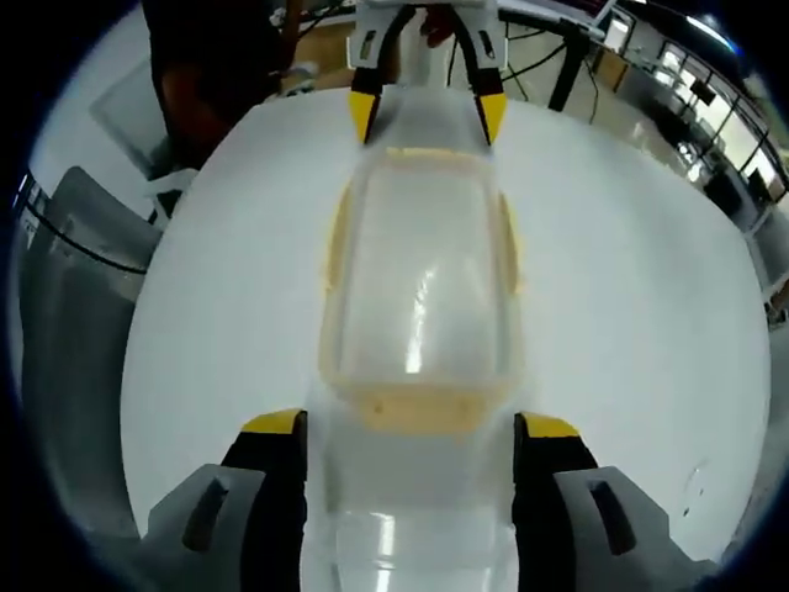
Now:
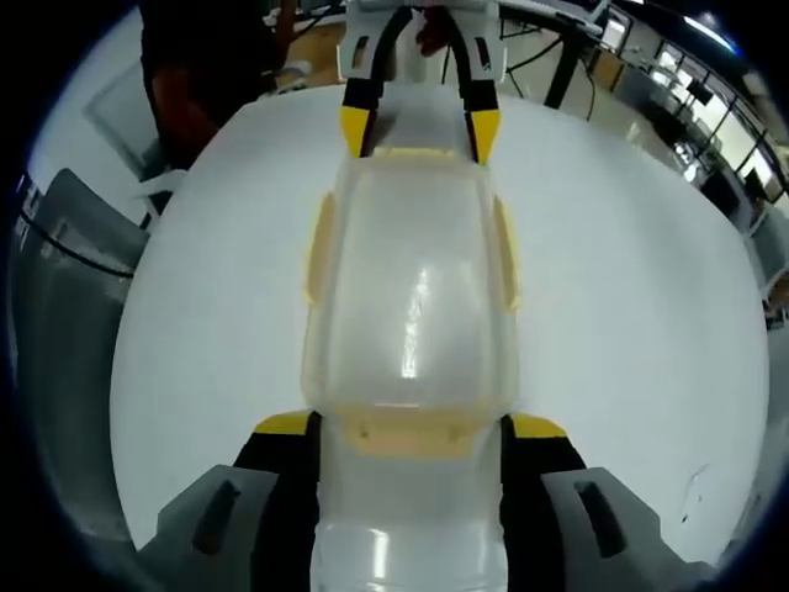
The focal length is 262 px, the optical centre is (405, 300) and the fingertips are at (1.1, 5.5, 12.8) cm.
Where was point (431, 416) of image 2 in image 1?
[441, 393]
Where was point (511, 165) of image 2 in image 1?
[514, 167]
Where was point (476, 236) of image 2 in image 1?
[481, 228]
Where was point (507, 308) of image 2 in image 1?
[511, 295]
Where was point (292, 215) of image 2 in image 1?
[307, 213]
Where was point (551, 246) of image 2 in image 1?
[554, 243]
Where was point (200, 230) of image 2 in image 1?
[214, 227]
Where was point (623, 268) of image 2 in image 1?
[622, 266]
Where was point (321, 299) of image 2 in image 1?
[338, 284]
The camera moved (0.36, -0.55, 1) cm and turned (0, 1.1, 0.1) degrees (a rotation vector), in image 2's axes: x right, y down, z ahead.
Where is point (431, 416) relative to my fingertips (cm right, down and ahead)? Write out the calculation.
Match in image 1: (441, 393)
Lens distortion: too large to triangulate
Estimated depth ≈ 11.0 cm
Right of the camera ≈ 1.2 cm
Down from the camera ≈ 5.3 cm
From the fingertips = (right, down, depth) − fingertips = (1.2, 5.3, 11.0) − (1.1, 5.5, 12.8) = (0.1, -0.2, -1.8) cm
If I closed now, would that point be between the fingertips? yes
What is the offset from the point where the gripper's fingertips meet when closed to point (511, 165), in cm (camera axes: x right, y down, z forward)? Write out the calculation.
Match in image 1: (514, 167)
Lens distortion: too large to triangulate
Estimated depth ≈ 18.3 cm
Right of the camera ≈ 8.7 cm
Down from the camera ≈ -11.1 cm
From the fingertips = (right, down, depth) − fingertips = (8.7, -11.1, 18.3) − (1.1, 5.5, 12.8) = (7.6, -16.6, 5.5) cm
If I closed now, would that point be between the fingertips? no
